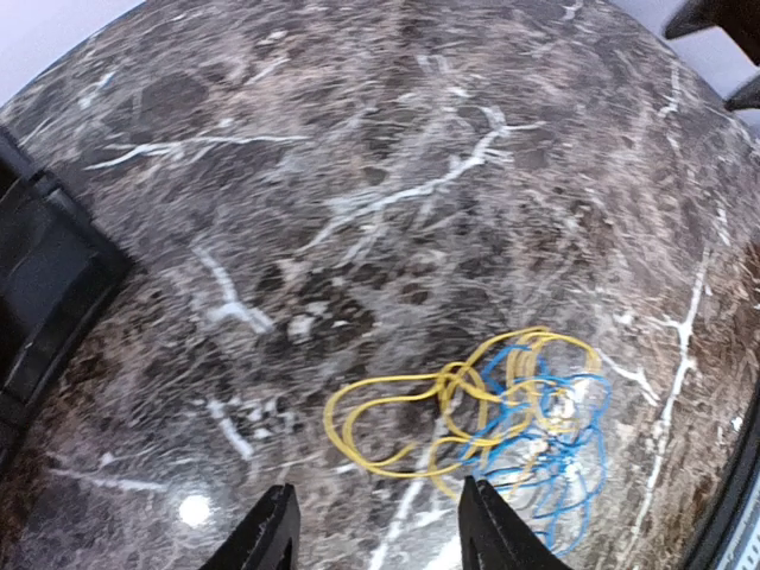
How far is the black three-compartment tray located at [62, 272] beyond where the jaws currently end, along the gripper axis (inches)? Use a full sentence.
Counting only the direction the gripper points, the black three-compartment tray located at [62, 272] is ahead of the jaw tips by 5.5 in.
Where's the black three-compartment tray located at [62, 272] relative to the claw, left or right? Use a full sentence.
From the hand's current position, the black three-compartment tray located at [62, 272] is to the left.
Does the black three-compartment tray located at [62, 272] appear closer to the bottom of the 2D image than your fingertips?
No.
